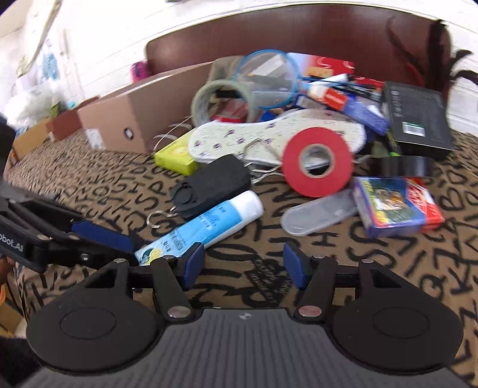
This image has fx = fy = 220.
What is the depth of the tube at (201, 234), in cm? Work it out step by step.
Actual size ≈ 2.8 cm
Edge pixels: (192, 219), (208, 247)
Apparent size = √((208 - 192)² + (247 - 219)²) = 32 px
Depth = focal length × actual size / apparent size = 220 × 2.8 / 32 = 19.2 cm
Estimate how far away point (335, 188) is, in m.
0.202
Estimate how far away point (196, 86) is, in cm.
43.6
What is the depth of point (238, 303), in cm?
14.0
